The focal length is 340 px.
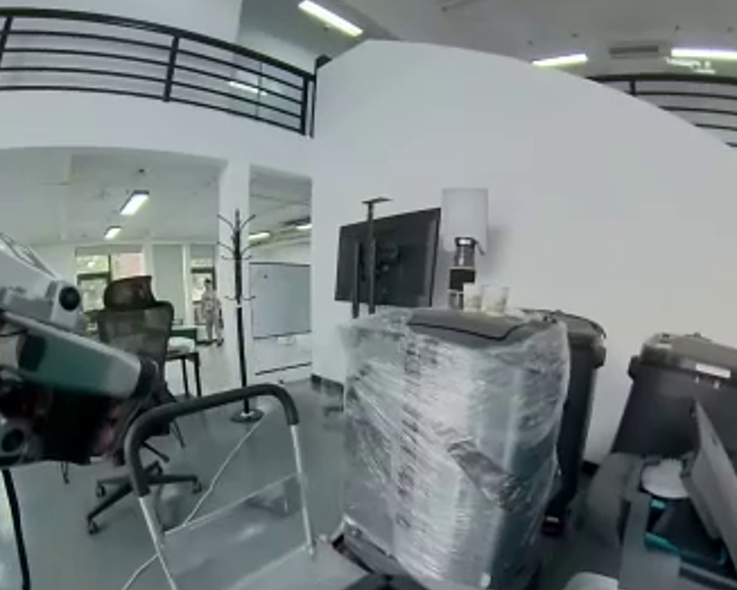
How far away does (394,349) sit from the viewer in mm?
944

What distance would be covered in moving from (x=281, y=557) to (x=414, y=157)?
2.946 m

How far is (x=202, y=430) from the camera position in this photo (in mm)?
2503

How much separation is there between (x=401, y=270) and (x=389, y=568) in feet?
6.485

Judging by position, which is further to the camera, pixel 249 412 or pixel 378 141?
pixel 378 141

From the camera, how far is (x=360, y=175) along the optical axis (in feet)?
11.107

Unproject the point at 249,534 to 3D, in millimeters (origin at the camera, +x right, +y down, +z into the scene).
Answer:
(-376, 692, 823)

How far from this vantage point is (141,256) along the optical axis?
6419 millimetres

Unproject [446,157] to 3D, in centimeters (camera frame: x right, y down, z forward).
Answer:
(58.7, -109.5, 270.8)

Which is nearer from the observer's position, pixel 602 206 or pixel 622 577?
pixel 622 577

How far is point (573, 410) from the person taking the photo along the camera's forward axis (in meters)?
1.326

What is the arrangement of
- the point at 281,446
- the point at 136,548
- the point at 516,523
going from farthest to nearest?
the point at 281,446
the point at 136,548
the point at 516,523

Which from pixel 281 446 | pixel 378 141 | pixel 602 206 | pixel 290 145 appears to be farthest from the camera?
pixel 290 145

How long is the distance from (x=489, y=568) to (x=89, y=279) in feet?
24.886

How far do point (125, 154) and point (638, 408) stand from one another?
13.323 ft

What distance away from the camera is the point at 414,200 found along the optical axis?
9.591ft

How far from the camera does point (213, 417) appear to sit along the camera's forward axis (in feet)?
9.293

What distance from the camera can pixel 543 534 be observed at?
1218 millimetres

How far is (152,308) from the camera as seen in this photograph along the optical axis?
1723 mm

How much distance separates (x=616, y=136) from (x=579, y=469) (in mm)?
1979

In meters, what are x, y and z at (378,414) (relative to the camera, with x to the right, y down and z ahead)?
(0.029, 0.352, 0.969)

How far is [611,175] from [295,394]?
11.133 feet

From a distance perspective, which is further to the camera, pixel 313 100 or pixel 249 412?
pixel 313 100
